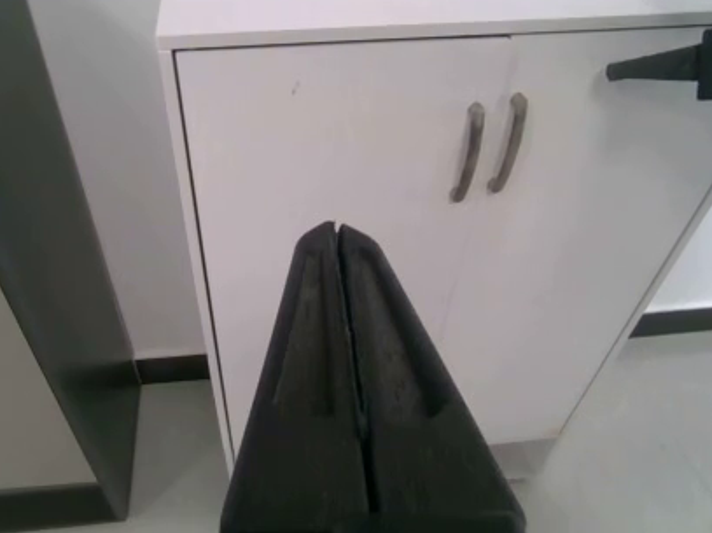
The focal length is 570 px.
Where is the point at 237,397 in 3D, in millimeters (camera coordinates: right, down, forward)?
(-142, 155, 663)

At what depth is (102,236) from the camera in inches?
31.29

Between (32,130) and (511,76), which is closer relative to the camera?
(511,76)

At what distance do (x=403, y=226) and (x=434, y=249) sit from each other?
0.151ft

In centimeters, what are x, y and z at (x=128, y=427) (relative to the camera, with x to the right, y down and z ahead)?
(-37.8, 26.8, 90.9)

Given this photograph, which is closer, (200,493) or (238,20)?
(238,20)

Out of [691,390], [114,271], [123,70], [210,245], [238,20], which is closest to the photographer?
[238,20]

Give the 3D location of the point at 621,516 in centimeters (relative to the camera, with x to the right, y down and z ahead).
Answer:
(42.0, 39.9, 95.7)

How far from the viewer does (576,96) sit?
46.8cm

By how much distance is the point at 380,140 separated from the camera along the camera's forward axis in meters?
0.457

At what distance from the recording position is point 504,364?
71.8cm

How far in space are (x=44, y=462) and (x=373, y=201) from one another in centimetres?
55.4

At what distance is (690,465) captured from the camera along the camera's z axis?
1030 millimetres

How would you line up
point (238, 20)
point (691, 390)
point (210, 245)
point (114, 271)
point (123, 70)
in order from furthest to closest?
point (691, 390) → point (114, 271) → point (123, 70) → point (210, 245) → point (238, 20)

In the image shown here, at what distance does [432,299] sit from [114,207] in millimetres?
460

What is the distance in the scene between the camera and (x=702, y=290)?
116.7cm

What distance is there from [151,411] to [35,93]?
0.602 metres

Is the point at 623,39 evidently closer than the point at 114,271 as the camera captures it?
Yes

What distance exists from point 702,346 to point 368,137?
1.034 metres

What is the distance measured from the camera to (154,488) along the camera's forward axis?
0.891 metres

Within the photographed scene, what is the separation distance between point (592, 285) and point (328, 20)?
0.409 m

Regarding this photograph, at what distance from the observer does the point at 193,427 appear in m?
0.969

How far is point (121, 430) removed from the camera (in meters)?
0.859
